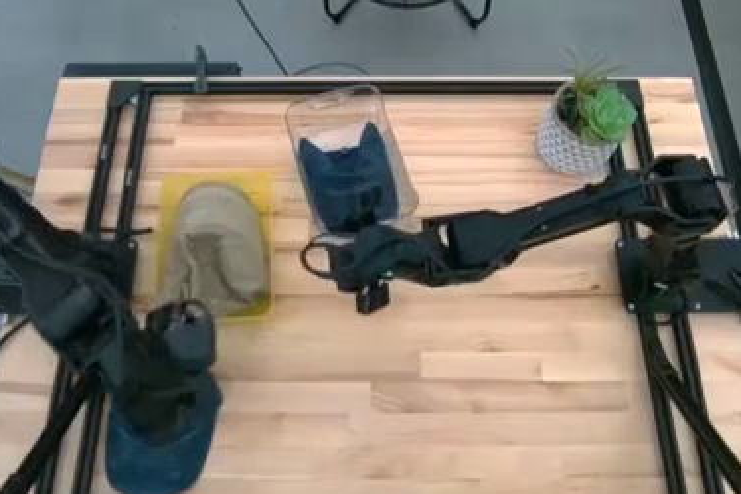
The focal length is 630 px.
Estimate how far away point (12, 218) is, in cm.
66.0
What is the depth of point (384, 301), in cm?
88.4
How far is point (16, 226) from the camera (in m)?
0.658
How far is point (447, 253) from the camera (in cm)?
78.6
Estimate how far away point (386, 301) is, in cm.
88.7
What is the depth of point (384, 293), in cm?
88.2
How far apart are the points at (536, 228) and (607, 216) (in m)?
0.078
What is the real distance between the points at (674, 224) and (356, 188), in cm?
37.9
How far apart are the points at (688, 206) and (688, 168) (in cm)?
4.3
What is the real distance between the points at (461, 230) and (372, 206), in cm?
14.4
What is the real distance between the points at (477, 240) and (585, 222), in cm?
12.4
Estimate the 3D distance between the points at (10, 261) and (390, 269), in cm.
40.2
